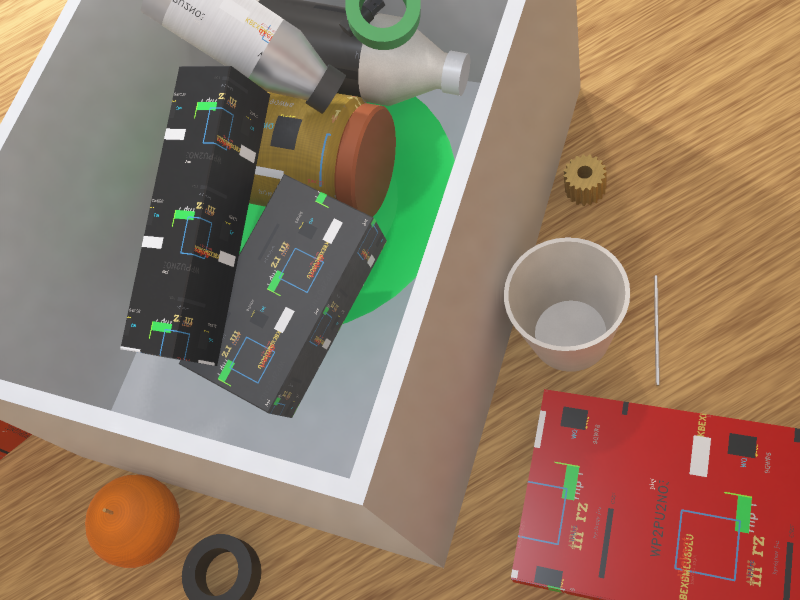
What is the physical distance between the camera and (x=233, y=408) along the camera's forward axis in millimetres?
674

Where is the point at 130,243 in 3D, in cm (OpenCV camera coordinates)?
(-20.7, -4.3, 67.7)

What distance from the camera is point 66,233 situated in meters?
0.61

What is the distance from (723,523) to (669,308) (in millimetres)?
158

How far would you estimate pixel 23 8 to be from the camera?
91.4cm

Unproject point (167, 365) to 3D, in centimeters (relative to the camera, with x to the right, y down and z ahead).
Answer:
(-18.6, 5.2, 70.2)

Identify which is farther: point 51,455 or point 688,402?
point 51,455

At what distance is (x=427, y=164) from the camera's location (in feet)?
2.14

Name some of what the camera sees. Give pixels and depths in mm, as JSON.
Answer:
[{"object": "jar", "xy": [327, 150], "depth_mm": 585}]

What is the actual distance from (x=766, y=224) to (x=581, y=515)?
0.846 feet

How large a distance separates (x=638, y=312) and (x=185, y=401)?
1.151ft

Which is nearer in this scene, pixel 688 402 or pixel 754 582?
pixel 754 582

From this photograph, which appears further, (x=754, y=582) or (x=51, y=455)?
(x=51, y=455)

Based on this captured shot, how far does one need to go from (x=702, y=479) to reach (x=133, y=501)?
37.9 cm

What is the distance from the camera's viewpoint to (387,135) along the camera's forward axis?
630 mm

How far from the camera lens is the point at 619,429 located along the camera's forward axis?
23.16 inches

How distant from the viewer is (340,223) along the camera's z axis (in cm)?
54.0

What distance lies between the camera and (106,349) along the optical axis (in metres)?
0.68
